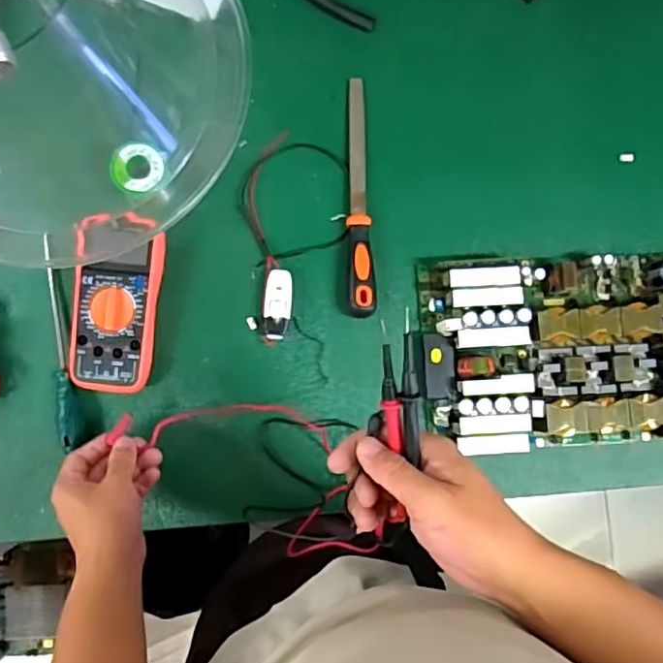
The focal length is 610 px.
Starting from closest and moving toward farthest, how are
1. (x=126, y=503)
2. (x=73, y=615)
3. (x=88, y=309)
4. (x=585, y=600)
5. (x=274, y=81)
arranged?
(x=585, y=600) → (x=73, y=615) → (x=126, y=503) → (x=88, y=309) → (x=274, y=81)

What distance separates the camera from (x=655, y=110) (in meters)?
0.684

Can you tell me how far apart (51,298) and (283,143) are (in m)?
0.291

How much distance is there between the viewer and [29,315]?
2.008 feet

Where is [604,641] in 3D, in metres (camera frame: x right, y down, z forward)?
(0.150, 0.171, 0.340)

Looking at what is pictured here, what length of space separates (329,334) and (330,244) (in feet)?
0.316

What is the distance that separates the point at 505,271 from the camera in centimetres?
63.2

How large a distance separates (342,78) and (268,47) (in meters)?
0.086

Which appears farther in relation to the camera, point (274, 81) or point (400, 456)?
point (274, 81)

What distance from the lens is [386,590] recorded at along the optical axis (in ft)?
1.400

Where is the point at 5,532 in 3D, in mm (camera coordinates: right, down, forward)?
(-325, 200, 576)

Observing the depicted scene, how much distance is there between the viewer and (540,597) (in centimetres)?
34.9

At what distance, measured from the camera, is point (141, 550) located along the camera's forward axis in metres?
0.494

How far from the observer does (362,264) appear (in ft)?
2.053

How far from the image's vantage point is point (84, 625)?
41.3 centimetres

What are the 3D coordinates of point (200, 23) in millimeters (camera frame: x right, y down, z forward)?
(-137, -319, 633)

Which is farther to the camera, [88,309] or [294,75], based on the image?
[294,75]

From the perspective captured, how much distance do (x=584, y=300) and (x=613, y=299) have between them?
0.029 metres

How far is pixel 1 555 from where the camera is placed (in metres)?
1.103

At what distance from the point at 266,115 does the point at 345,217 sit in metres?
0.137

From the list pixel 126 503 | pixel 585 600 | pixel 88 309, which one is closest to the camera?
pixel 585 600

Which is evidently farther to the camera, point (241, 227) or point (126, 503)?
point (241, 227)

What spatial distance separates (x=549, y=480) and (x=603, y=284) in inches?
8.40
